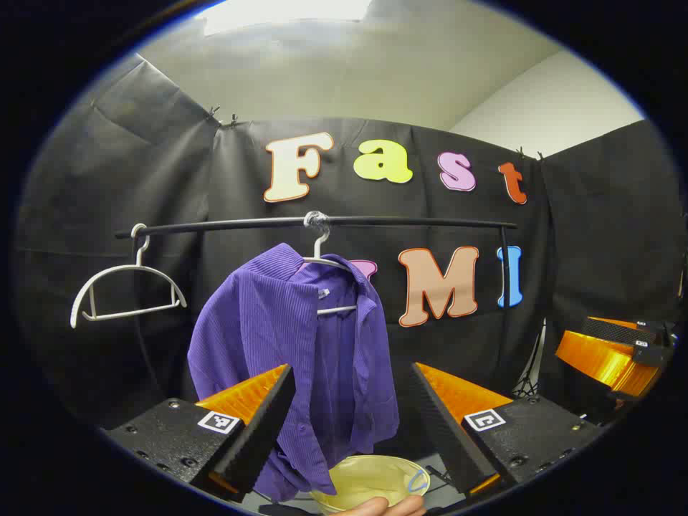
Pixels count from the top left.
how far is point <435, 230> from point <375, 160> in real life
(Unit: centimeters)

37.7 cm.

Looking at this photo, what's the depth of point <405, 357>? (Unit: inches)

27.8 in.

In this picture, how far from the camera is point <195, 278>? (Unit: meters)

0.647 m.

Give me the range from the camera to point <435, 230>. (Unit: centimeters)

76.2 cm.

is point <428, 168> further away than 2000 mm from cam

Nope.

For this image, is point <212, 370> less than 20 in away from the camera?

Yep.

